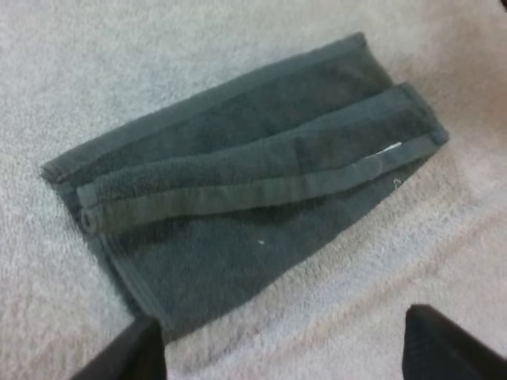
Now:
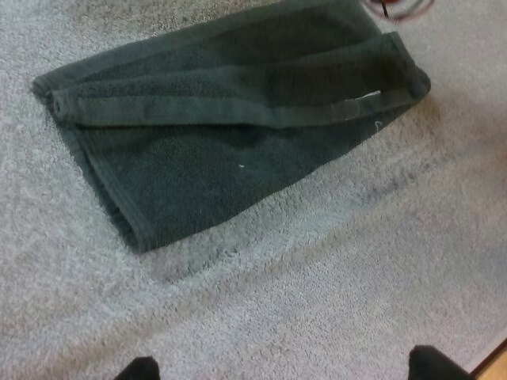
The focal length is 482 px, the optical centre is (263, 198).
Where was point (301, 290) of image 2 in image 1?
[326, 368]
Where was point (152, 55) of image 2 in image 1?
[164, 127]
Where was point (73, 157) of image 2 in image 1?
[86, 244]
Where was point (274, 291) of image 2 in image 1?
[298, 371]
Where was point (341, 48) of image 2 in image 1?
[354, 103]
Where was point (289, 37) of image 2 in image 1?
[302, 95]
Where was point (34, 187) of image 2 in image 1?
[47, 282]
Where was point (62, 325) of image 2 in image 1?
out of view
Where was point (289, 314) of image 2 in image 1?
out of view
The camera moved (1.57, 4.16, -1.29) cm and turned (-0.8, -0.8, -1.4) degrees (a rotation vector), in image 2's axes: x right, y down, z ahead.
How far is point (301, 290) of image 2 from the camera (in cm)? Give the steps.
Same point in image 1: (326, 368)
Lens distortion: small
With the camera's turn undone = (326, 368) rotated by (0.8, 0.8, 1.4) degrees = (328, 362)
Disparity in y = 362 − 290 = 72 px
Pixels from centre = 362 − 198 = 164 px
Depth = (focal length × move down − pixels from centre × move ahead) / disparity = (482 × 4.16 − 164 × (-1.29)) / 72 = (2005.12 − (-211.56)) / 72 = 2216.68 / 72 = 30.8 cm
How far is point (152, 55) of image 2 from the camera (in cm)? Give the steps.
Same point in image 1: (164, 127)
Lens distortion: small
With the camera's turn undone = (164, 127) rotated by (0.8, 0.8, 1.4) degrees = (173, 118)
Disparity in y = 118 − 55 = 63 px
Pixels from centre = 118 − 198 = -80 px
Depth = (focal length × move down − pixels from centre × move ahead) / disparity = (482 × 4.16 − (-80) × (-1.29)) / 63 = (2005.12 − 103.2) / 63 = 1901.92 / 63 = 30.2 cm
